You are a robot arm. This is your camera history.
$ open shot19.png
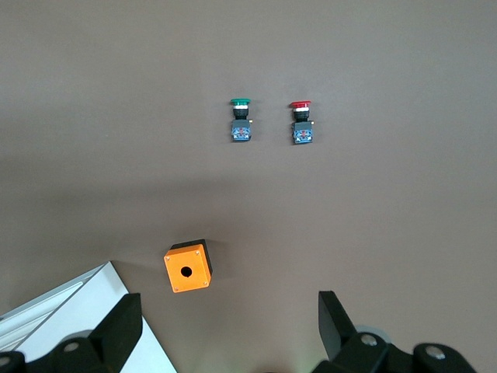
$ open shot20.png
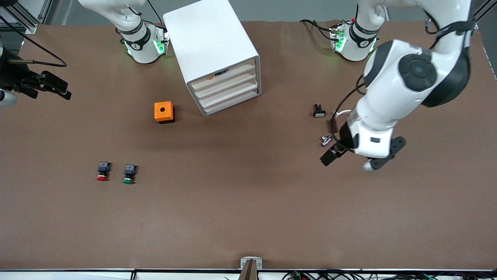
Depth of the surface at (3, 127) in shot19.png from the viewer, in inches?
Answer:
23.5
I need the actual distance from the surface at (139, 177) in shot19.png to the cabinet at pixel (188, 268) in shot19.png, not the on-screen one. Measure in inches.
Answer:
8.2
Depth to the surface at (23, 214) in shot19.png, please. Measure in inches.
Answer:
24.8
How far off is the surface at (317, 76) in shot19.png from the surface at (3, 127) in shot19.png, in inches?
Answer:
24.8
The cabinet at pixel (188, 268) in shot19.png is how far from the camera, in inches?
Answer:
23.4
